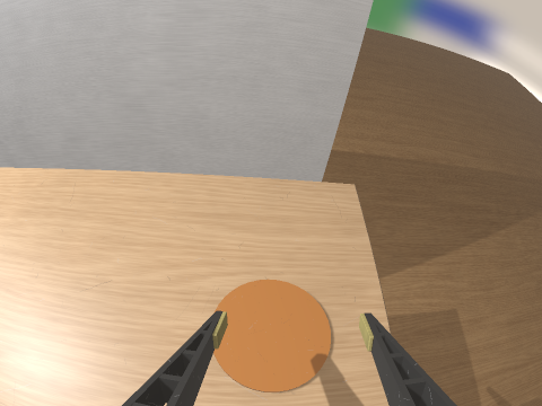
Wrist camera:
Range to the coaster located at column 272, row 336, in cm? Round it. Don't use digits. twenty-three centimetres
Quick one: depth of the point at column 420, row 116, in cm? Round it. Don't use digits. two hundred nine centimetres
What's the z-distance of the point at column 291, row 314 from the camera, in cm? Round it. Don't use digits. twenty-four centimetres
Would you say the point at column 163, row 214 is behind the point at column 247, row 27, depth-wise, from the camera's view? no
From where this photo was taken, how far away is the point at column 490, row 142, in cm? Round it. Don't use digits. two hundred four centimetres
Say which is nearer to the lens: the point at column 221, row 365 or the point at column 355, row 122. the point at column 221, row 365
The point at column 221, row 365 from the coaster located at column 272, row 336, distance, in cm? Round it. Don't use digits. five centimetres
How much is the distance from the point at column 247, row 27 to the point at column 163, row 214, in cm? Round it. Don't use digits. twenty-six centimetres
